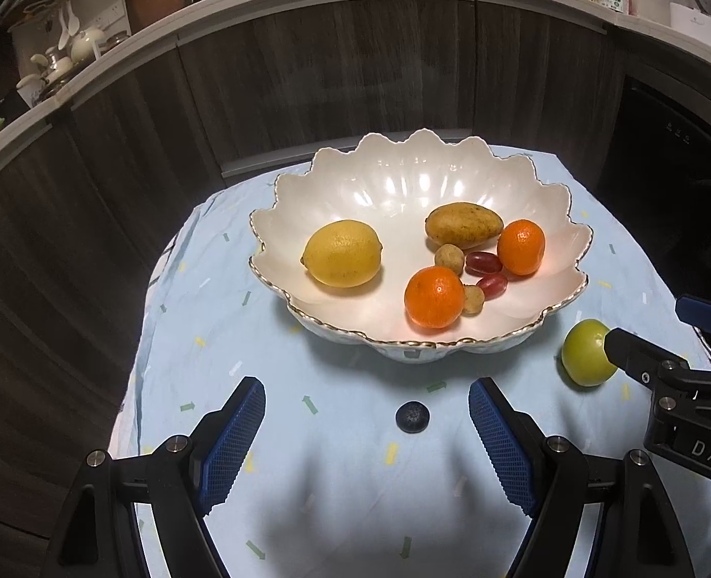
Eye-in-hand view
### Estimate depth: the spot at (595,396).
17.3 centimeters

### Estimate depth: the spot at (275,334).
24.9 centimeters

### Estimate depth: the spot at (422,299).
20.9 centimeters

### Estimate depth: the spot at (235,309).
27.0 centimeters

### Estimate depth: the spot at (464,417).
18.7 centimeters

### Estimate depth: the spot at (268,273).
21.6 centimeters

